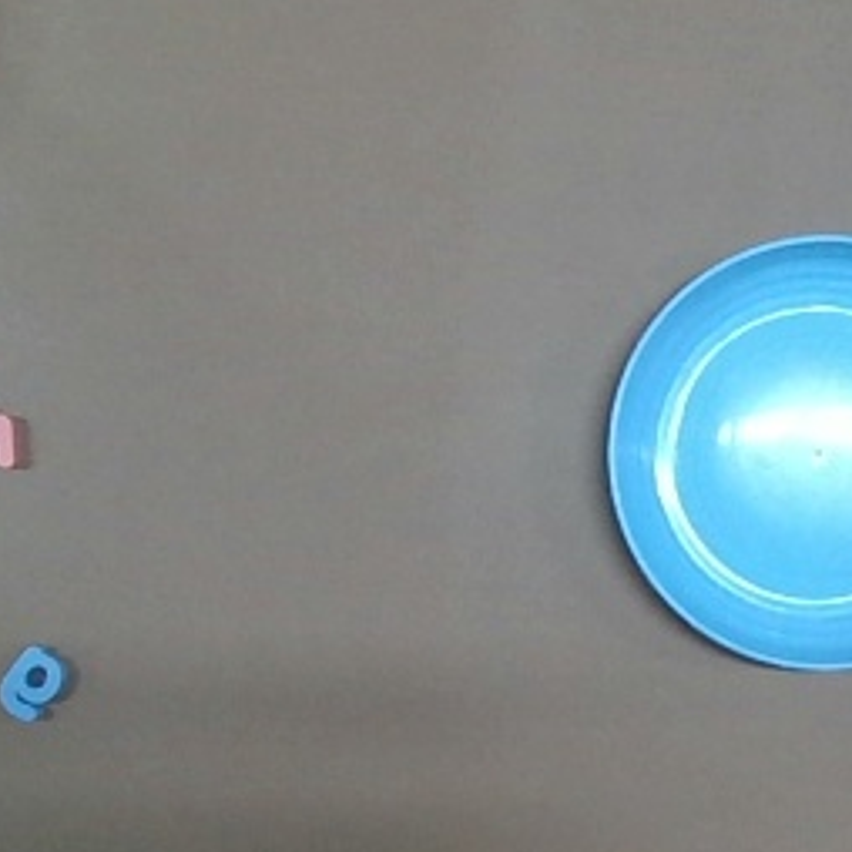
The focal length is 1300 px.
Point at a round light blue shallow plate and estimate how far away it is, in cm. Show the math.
Location: (823, 410)
Opposite edges: (825, 236), (825, 669)
Apparent size = 669 - 236 = 433 px
Actual size ≈ 19.7 cm
Distance = focal length × actual size / apparent size = 1300 × 19.7 / 433 = 59.1 cm
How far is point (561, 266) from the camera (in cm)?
60.8
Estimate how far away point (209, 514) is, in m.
0.611
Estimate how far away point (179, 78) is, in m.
0.604
